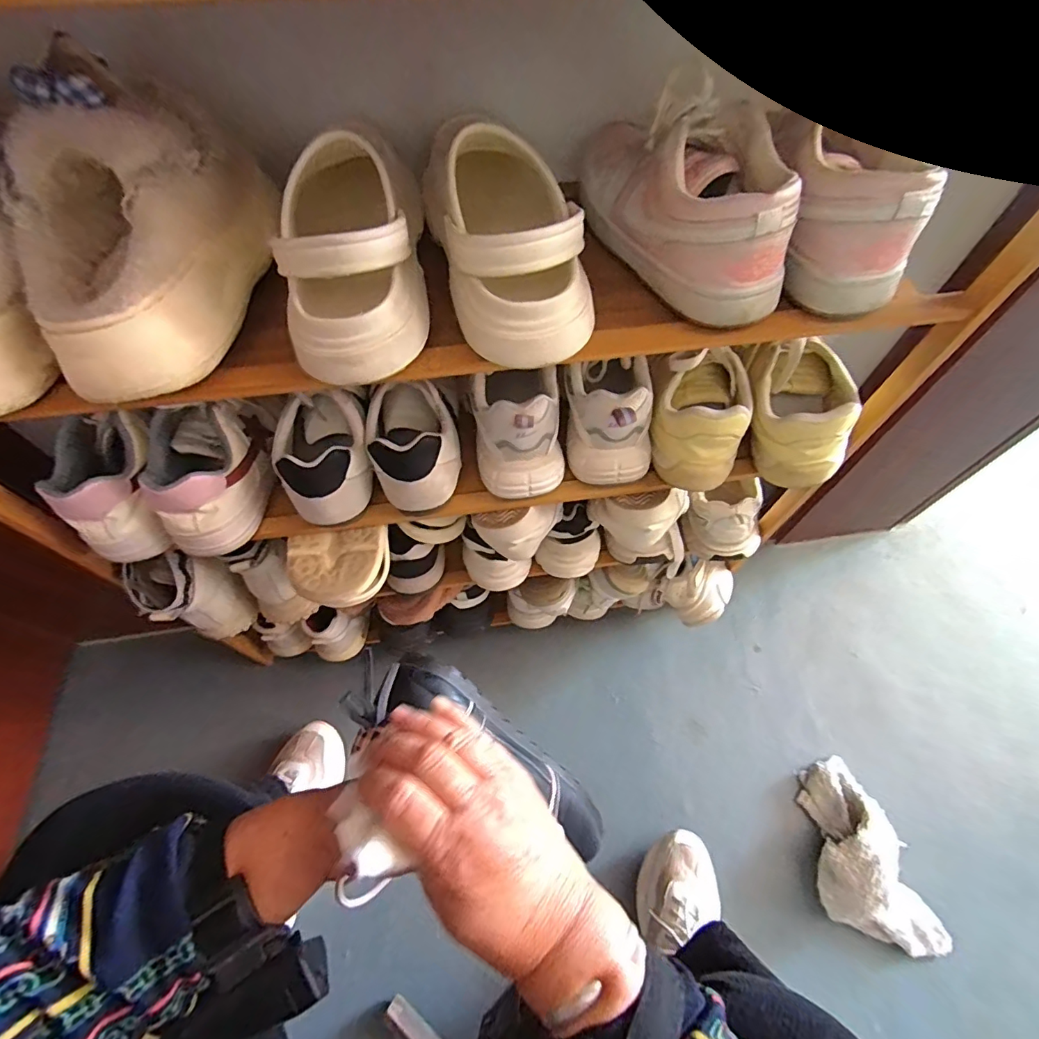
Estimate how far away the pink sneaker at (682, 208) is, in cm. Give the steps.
Edges: (595, 132), (774, 310)
True size across the view ≈ 18.5 cm
Apparent size = sqrt((774 - 595)^2 + (310 - 132)^2) = 252 px
Focal length ≈ 490 px
Distance = focal length * true size / apparent size = 490 * 18.5 / 252 = 36.0 cm
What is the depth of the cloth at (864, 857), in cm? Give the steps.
Edges: (813, 762), (914, 958)
True size across the view ≈ 29.8 cm
Apparent size = sqrt((914 - 813)^2 + (958 - 762)^2) = 220 px
Distance = focal length * true size / apparent size = 490 * 29.8 / 220 = 66.4 cm
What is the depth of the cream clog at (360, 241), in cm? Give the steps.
Edges: (341, 128), (358, 386)
True size across the view ≈ 16.7 cm
Apparent size = sqrt((358 - 341)^2 + (386 - 128)^2) = 259 px
Distance = focal length * true size / apparent size = 490 * 16.7 / 259 = 31.6 cm
